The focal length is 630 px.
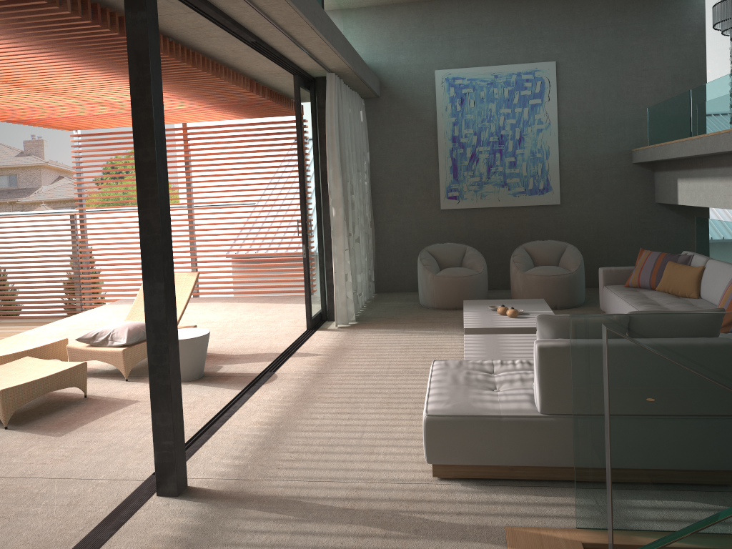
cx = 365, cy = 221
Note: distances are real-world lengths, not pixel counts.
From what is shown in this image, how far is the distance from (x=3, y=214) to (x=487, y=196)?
17.2 meters

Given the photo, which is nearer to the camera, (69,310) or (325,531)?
(325,531)

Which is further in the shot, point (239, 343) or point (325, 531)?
point (239, 343)

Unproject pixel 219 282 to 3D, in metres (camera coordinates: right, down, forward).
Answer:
(-2.34, 0.98, 10.08)

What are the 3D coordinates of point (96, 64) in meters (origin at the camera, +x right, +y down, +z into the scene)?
(-2.31, -1.34, 5.42)

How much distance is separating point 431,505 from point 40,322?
9.03 m

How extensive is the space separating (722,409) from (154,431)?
9.03 ft

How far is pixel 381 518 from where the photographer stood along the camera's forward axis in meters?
3.04

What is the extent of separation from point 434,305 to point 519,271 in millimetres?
1145

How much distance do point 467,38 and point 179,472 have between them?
7524 millimetres

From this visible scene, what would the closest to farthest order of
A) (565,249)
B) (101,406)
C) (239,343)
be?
(101,406)
(239,343)
(565,249)

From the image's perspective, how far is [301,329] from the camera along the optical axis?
7381 millimetres

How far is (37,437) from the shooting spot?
436cm

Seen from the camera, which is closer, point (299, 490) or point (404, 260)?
point (299, 490)

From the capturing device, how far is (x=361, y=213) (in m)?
8.65

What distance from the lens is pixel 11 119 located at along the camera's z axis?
852cm

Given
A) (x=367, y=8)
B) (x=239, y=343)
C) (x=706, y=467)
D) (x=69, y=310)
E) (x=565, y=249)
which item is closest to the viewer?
(x=706, y=467)

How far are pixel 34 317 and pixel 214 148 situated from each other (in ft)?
14.0

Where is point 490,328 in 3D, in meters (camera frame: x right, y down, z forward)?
(1.15, 0.99, 5.85)

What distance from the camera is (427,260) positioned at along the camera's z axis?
835 cm

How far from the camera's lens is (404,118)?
9.44 meters

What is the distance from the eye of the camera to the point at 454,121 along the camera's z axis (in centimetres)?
929

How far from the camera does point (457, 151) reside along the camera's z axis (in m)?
9.31
